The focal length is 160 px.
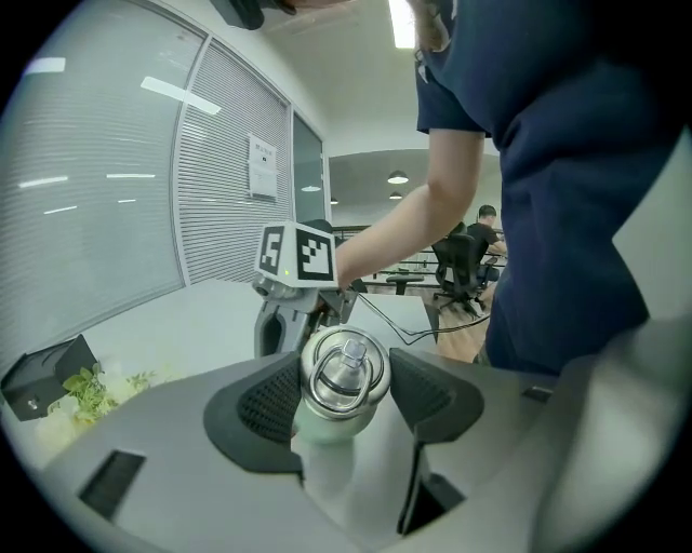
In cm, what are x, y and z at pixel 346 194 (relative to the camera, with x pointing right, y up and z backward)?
(4.5, 164.1, -321.5)

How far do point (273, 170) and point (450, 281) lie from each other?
87.08 inches

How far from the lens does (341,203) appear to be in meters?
3.281

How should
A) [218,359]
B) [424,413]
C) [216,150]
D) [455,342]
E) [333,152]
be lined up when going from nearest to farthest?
1. [424,413]
2. [218,359]
3. [216,150]
4. [455,342]
5. [333,152]

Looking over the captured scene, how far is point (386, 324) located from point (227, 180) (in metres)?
1.148

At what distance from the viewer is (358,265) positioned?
23.4 cm

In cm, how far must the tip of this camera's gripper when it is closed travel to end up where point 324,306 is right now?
8.2

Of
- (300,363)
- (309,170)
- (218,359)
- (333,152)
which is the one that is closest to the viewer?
(300,363)

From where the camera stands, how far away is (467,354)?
1.146 m

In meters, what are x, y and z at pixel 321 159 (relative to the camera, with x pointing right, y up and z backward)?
(-0.334, 1.684, -2.110)

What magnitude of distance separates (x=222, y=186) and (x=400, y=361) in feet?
3.824

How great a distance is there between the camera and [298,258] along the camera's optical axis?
0.144 meters

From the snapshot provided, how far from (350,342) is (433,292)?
10.143ft

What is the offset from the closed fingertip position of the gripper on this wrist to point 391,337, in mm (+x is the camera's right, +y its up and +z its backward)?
(86, -74, -195)

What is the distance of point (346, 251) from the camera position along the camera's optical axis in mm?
231

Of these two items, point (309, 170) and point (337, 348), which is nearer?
point (337, 348)

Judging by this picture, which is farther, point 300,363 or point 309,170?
point 309,170

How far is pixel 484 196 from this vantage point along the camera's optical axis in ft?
8.937

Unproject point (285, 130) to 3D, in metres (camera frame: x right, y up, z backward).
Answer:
(-0.562, 1.385, -1.225)

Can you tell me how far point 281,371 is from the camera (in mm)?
67

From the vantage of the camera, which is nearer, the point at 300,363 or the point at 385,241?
the point at 300,363

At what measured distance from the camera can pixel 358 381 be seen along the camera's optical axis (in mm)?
75

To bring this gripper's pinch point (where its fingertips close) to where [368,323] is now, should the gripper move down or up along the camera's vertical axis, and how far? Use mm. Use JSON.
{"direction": "down", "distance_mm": 60}

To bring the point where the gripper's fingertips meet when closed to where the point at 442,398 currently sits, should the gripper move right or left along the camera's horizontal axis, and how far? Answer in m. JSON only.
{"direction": "right", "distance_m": 0.031}

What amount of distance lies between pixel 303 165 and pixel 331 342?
2.078 m

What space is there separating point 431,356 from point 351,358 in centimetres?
4.1

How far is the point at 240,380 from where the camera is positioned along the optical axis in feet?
0.163
